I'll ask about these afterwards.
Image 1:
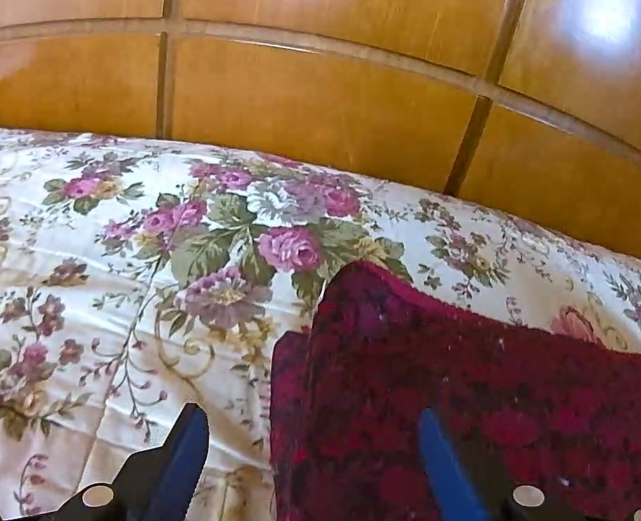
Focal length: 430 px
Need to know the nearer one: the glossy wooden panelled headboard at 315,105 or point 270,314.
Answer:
Point 270,314.
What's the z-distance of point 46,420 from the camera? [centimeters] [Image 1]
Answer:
18.8 centimetres.
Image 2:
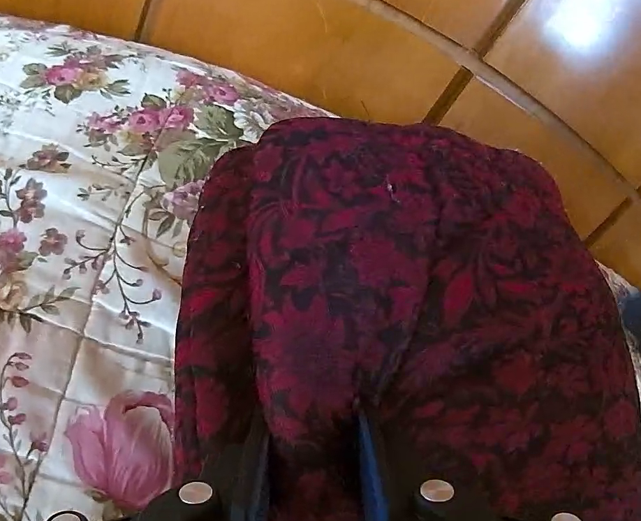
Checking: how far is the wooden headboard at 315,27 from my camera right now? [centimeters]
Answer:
48.4 centimetres.
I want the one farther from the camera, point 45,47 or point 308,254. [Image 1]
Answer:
Point 45,47.
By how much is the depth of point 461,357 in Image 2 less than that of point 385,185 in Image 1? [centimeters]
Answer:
38.2 centimetres.
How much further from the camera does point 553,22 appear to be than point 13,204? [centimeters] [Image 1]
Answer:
8.8 centimetres.
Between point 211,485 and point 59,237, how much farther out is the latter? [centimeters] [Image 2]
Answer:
13.8 centimetres.
